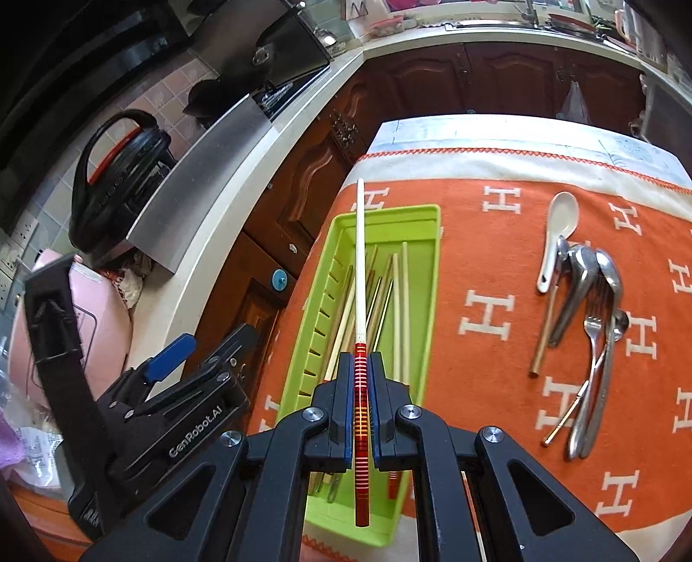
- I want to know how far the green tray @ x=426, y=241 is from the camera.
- Roughly 27.9 centimetres from the viewpoint.
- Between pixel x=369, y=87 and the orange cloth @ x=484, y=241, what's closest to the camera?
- The orange cloth @ x=484, y=241 is closest.
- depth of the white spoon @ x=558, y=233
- Estimated at 21.3 centimetres.
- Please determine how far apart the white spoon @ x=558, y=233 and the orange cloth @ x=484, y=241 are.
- Somewhere around 8.6 centimetres.
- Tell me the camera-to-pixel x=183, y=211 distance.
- Maybe 30.3 centimetres.
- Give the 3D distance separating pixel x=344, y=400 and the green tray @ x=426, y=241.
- About 22.9 centimetres.
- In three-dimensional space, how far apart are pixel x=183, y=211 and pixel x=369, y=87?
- 79.1 centimetres or so.
